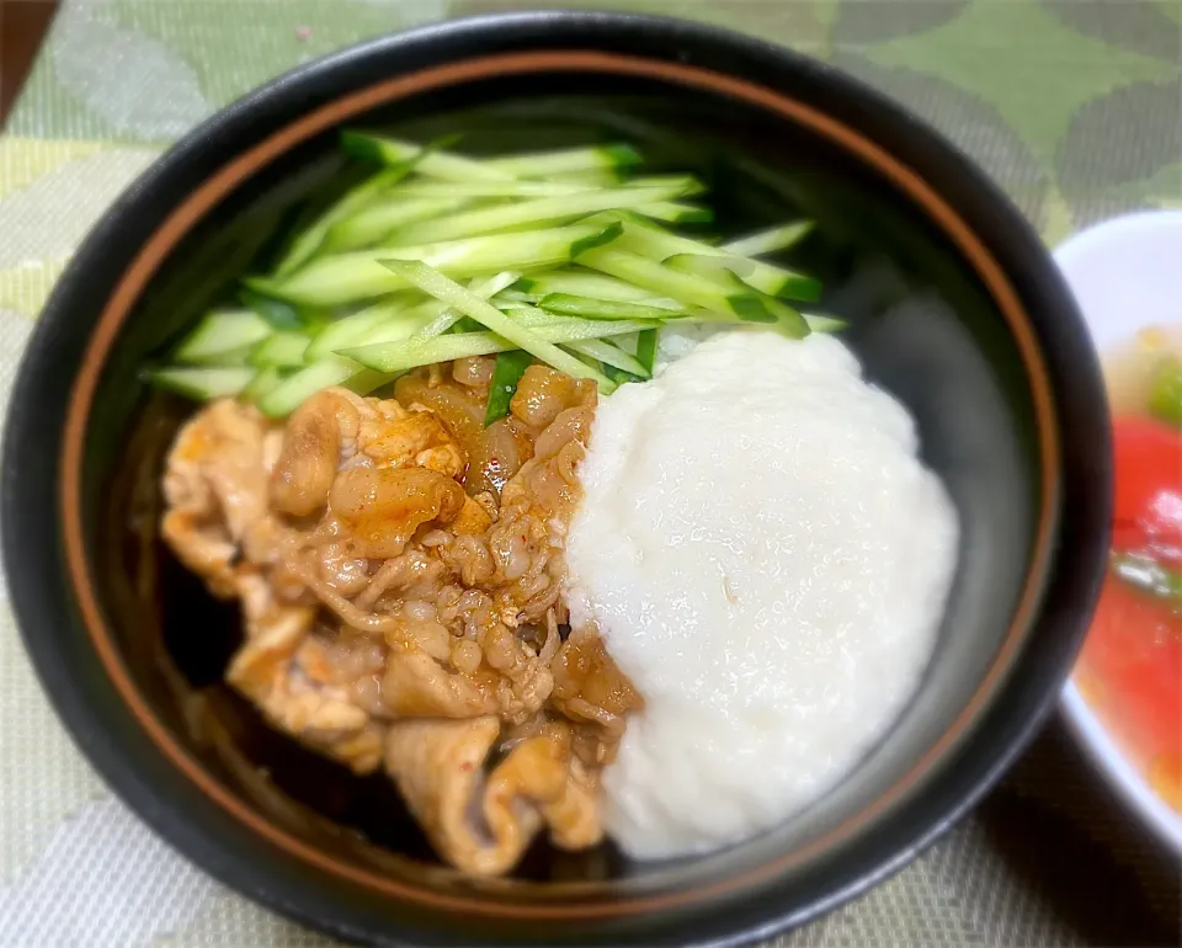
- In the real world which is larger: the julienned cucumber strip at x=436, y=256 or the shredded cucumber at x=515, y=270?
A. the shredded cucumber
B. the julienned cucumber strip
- A.
